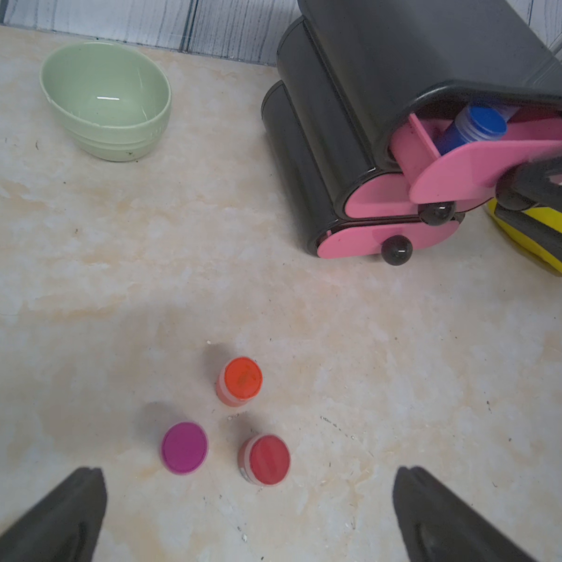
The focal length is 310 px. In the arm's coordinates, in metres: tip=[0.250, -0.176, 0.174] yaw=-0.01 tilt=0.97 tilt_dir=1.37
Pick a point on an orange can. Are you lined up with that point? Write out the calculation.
Orange can: pixel (240, 378)
Going straight down, the gripper lands at: (186, 470)
Offset right in the image ≈ 0.035 m
Offset up in the image ≈ 0.057 m
Image right, in the arm's axes = (cos(yaw), sin(yaw)) = (cos(-0.01), sin(-0.01)) = (1.000, -0.010)
Image up, in the arm's axes = (-sin(yaw), cos(yaw)) = (0.010, 1.000)
Move = offset right * image right + offset up * image up = 0.035 * (1.000, -0.010) + 0.057 * (0.010, 1.000) = (0.036, 0.057) m
Goal = tip + move = (0.250, -0.176) + (0.036, 0.057) = (0.286, -0.119) m
Length of the move = sqrt(0.036^2 + 0.057^2) = 0.067 m
Lined up (within 0.02 m)? 0.067 >= 0.02, so no
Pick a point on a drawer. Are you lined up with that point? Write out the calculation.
Drawer: pixel (413, 59)
Going straight down, the gripper lands at: (186, 470)
Offset right in the image ≈ 0.119 m
Offset up in the image ≈ 0.231 m
Image right, in the arm's axes = (cos(yaw), sin(yaw)) = (cos(-0.01), sin(-0.01)) = (1.000, -0.010)
Image up, in the arm's axes = (-sin(yaw), cos(yaw)) = (0.010, 1.000)
Move = offset right * image right + offset up * image up = 0.119 * (1.000, -0.010) + 0.231 * (0.010, 1.000) = (0.121, 0.230) m
Goal = tip + move = (0.250, -0.176) + (0.121, 0.230) = (0.371, 0.054) m
Length of the move = sqrt(0.121^2 + 0.230^2) = 0.260 m
Lined up (within 0.02 m)? 0.260 >= 0.02, so no
